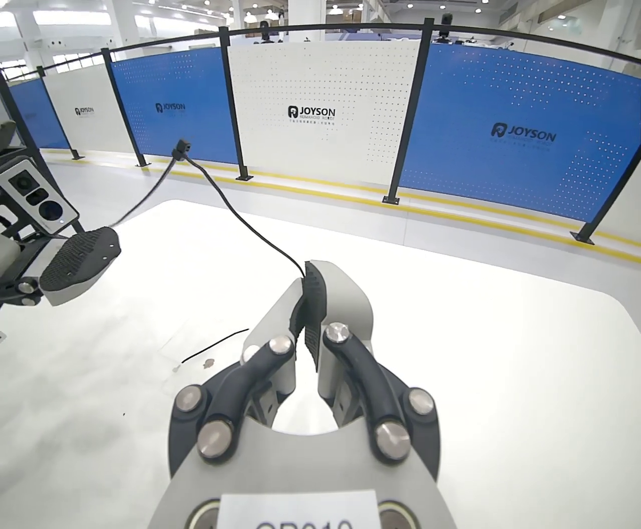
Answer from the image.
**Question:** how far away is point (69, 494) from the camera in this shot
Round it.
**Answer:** 19 cm.

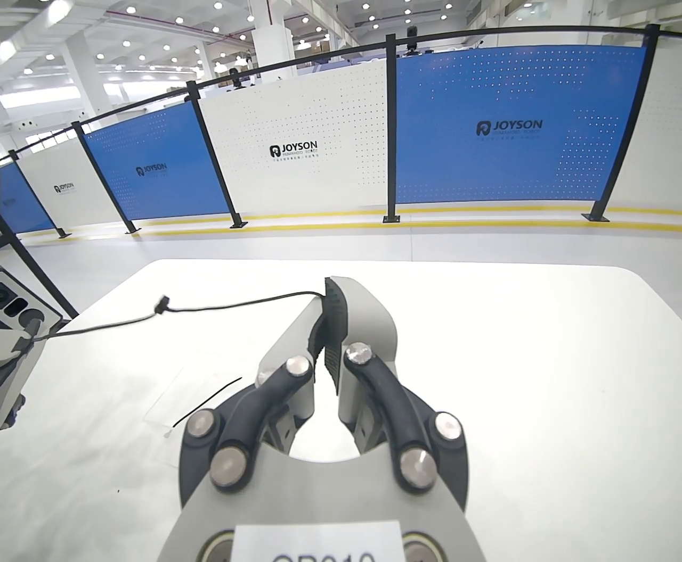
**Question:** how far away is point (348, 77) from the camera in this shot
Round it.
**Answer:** 156 cm.

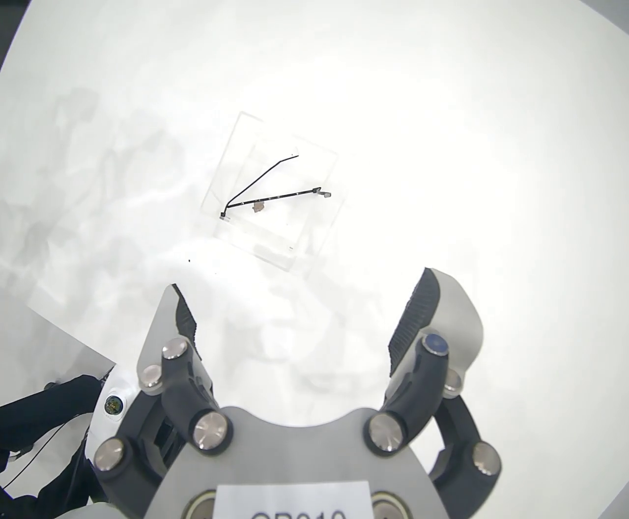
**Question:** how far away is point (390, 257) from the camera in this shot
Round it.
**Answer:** 24 cm.

